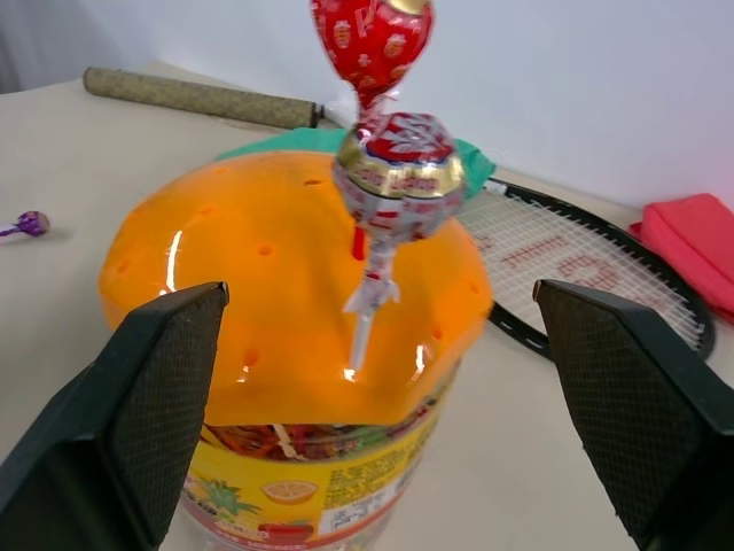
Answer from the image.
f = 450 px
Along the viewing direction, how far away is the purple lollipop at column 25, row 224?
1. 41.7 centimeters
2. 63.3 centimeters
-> 1.
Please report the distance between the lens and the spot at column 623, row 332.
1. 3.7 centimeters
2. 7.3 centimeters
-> 2.
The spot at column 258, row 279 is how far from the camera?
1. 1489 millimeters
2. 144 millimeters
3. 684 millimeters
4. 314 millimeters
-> 2.
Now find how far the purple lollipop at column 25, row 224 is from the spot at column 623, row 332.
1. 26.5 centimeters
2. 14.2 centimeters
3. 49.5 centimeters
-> 3.
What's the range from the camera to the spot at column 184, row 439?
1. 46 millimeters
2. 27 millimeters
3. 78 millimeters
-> 3.
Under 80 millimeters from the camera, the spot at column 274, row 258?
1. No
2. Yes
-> 1.
